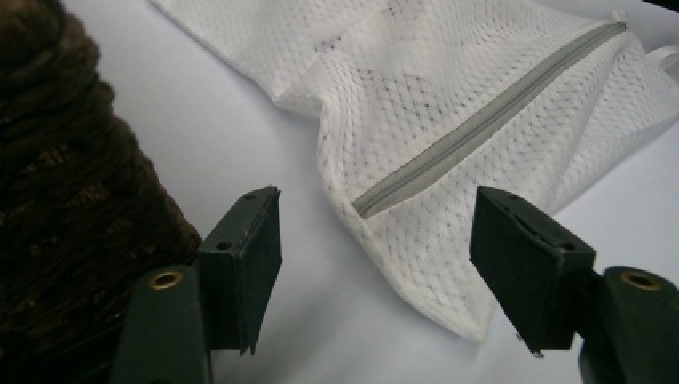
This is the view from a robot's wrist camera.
> For my depth test, please say which of the grey zipper at (481, 124) and the point at (598, 292) is the farther object.
the grey zipper at (481, 124)
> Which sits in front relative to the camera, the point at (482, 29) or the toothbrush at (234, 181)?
toothbrush not visible
> what is distance between the point at (487, 117) and the point at (298, 90)
Report lengths in centimeters. A rough figure will do. Say it as you would aloud.
twelve centimetres
